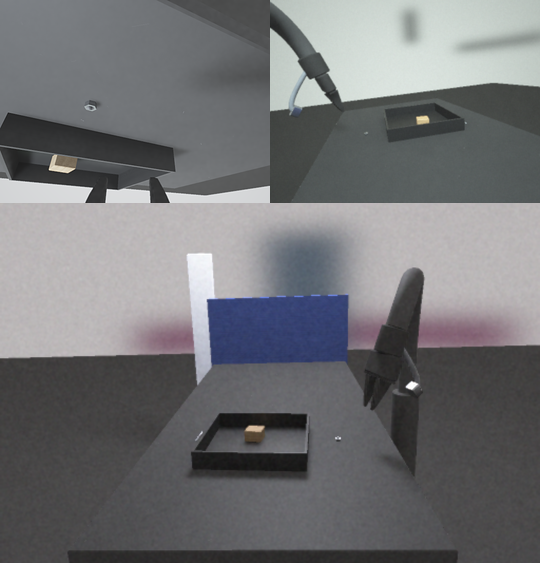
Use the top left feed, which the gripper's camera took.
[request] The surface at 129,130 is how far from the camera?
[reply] 275 millimeters
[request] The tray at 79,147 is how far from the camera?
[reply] 255 millimeters
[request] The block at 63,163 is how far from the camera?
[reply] 342 millimeters
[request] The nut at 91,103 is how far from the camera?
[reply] 205 millimeters
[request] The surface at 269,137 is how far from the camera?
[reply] 287 millimeters
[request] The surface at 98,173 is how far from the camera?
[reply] 496 millimeters
